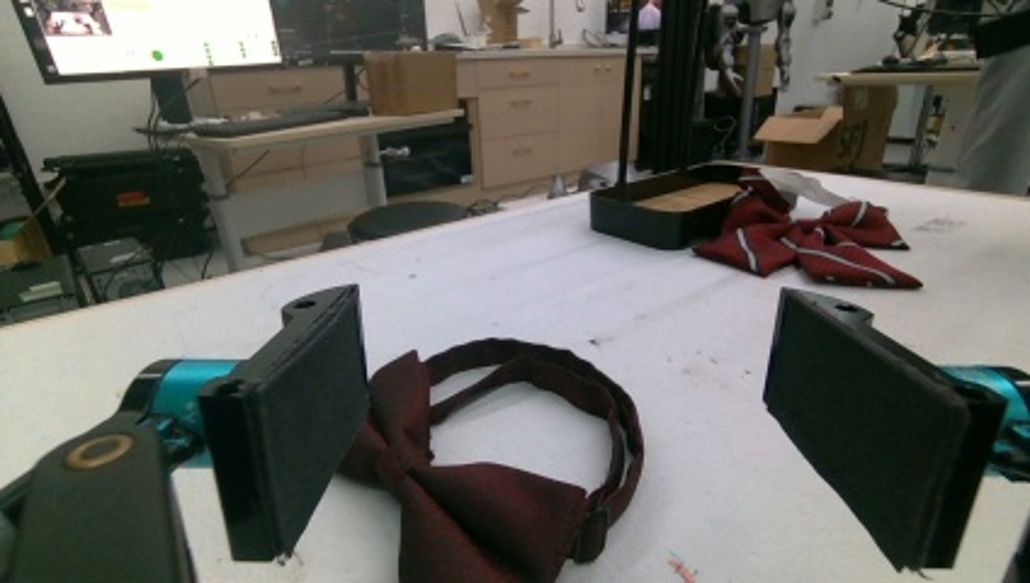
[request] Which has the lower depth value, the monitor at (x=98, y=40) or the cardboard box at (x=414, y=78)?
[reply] The monitor.
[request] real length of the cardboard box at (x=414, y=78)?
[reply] Around 0.9 feet.
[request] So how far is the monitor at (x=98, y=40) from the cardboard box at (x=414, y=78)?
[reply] Around 2.5 feet.
